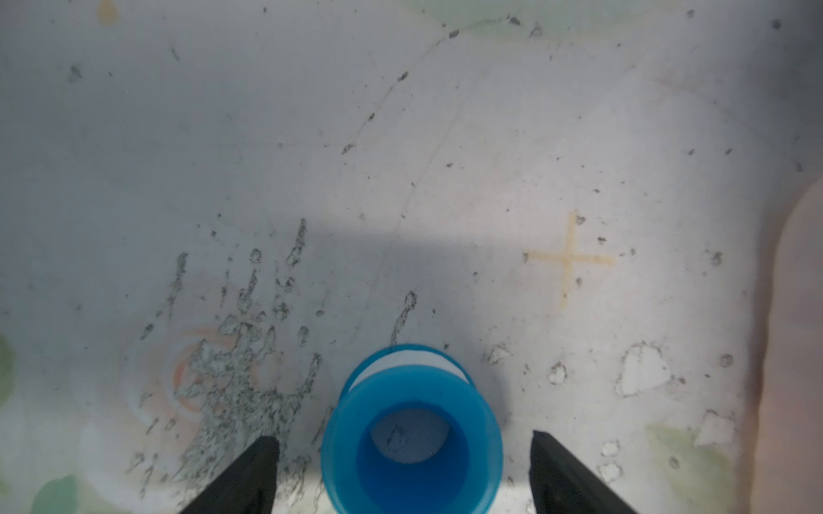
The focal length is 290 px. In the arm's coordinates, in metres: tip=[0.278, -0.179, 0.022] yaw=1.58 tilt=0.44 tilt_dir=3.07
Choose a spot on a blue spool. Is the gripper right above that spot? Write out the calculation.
Blue spool: at (411, 387)
Where the gripper would land: (401, 421)
Gap right in the picture ≈ 0.002 m
Gap up in the picture ≈ 0.019 m
Picture right, in the arm's axes = (cos(yaw), sin(yaw)) = (cos(1.58), sin(1.58)) = (-0.009, 1.000)
Picture up, in the arm's axes = (-sin(yaw), cos(yaw)) = (-1.000, -0.009)
Move = gap right · picture right + gap up · picture up = 0.002 · (-0.009, 1.000) + 0.019 · (-1.000, -0.009) = (-0.019, 0.002) m
Target = tip + move = (0.278, -0.179) + (-0.019, 0.002) = (0.259, -0.177) m
Distance to move = √((-0.019)² + 0.002²) = 0.019 m
Lined up (within 0.02 m)? 0.019 < 0.02, so yes
